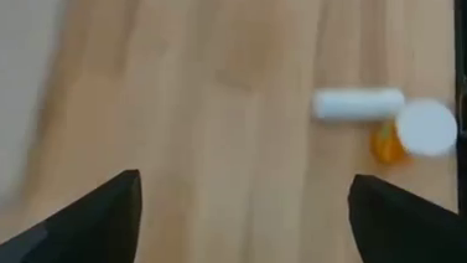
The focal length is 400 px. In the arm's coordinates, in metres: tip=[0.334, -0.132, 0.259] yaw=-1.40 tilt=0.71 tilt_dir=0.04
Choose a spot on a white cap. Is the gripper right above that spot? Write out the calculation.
White cap: pixel (426, 128)
Where the gripper would land: (192, 240)
Gap right in the picture ≈ 0.170 m
Gap up in the picture ≈ 0.075 m
Picture right, in the arm's axes = (cos(yaw), sin(yaw)) = (cos(-1.40), sin(-1.40)) = (0.170, -0.985)
Picture up, in the arm's axes = (-sin(yaw), cos(yaw)) = (0.985, 0.170)
Move = gap right * picture right + gap up * picture up = 0.170 * (0.170, -0.985) + 0.075 * (0.985, 0.170) = (0.103, -0.155) m
Goal = tip + move = (0.334, -0.132) + (0.103, -0.155) = (0.437, -0.287) m
Distance to move = sqrt(0.103^2 + (-0.155)^2) = 0.186 m
Lined up (within 0.02 m)? 0.186 >= 0.02, so no
